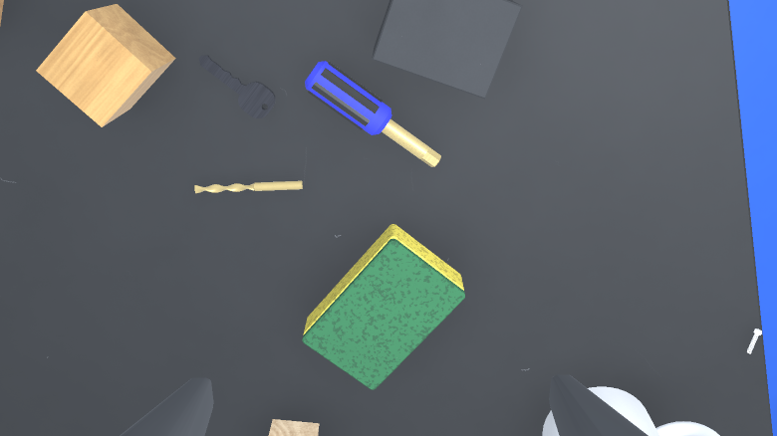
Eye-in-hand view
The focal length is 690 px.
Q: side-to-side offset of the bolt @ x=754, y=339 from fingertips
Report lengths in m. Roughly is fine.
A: 0.26 m right
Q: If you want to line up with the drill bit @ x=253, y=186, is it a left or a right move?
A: left
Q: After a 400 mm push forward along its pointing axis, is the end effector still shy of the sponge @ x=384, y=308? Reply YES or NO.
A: NO
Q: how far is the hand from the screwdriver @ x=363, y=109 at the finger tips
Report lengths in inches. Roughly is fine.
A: around 10 in
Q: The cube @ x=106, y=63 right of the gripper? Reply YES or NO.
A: NO
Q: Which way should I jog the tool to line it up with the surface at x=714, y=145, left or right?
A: right
